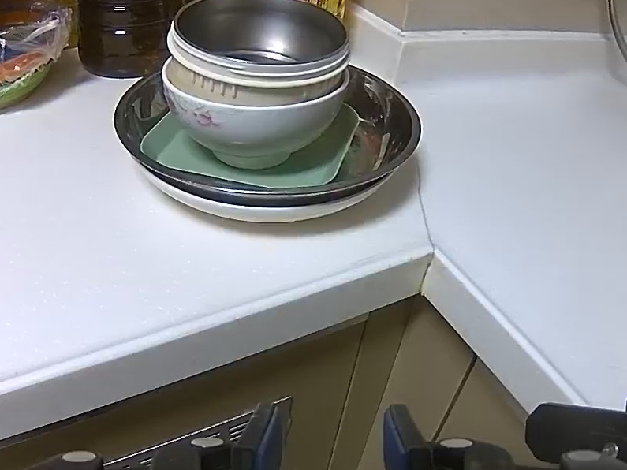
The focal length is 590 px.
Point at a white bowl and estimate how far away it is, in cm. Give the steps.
Location: (243, 136)
Endpoints: (176, 116), (330, 121)
Apparent span = sqrt((330 - 176)**2 + (121 - 116)**2) = 154 px
Real span ~ 10.0 cm
Distance = focal length * real span / apparent span = 590 * 10.0 / 154 = 38.3 cm
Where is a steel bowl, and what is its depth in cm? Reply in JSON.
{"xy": [243, 32], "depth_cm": 38.7}
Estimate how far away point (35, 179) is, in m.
0.398
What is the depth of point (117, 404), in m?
0.345
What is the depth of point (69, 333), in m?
0.300
